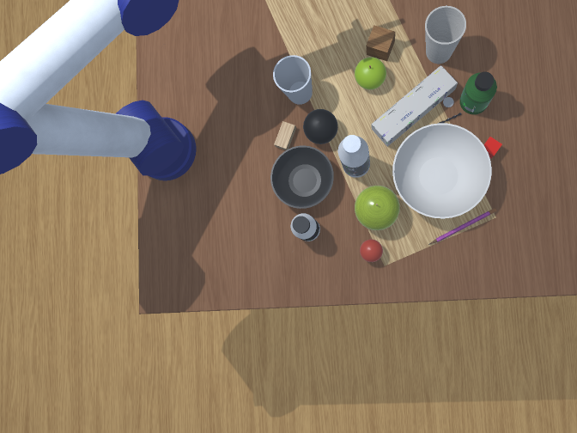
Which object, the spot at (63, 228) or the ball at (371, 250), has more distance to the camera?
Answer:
the spot at (63, 228)
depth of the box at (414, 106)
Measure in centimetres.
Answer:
around 101.0 cm
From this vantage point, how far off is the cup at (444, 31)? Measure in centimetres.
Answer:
around 101.8 cm
